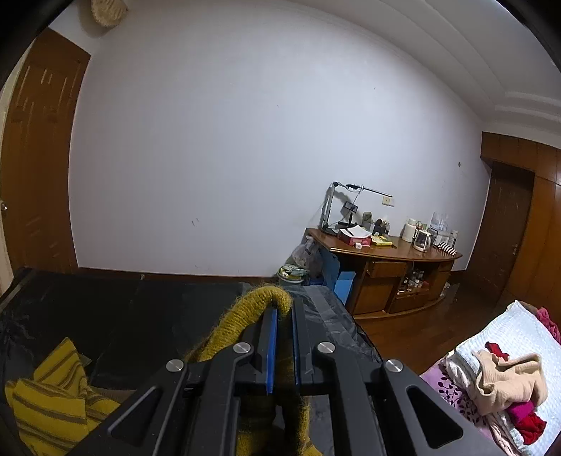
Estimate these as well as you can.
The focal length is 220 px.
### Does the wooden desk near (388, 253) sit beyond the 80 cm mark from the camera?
yes

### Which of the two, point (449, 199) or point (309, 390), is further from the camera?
point (449, 199)

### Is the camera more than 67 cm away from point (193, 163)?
yes

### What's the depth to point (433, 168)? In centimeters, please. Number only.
184

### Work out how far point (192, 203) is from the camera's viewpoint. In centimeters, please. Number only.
147

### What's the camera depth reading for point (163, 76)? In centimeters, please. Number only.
115

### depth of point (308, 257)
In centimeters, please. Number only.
159

